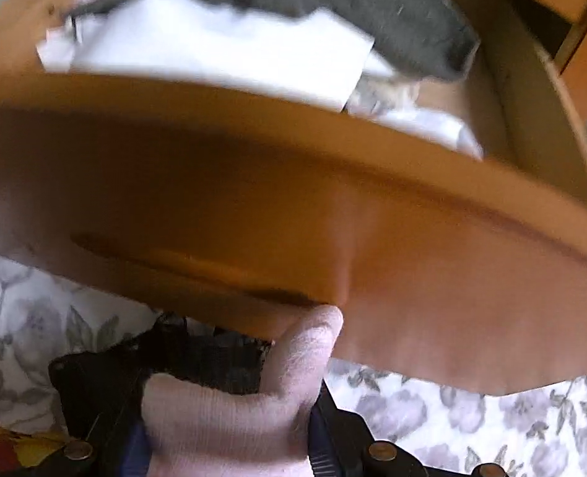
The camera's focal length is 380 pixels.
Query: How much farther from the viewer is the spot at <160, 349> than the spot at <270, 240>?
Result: about 164 millimetres
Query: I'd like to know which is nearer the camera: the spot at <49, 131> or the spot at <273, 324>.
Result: the spot at <49, 131>
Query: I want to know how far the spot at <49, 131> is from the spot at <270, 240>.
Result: about 67 millimetres
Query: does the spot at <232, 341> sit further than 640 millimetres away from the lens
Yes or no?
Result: no
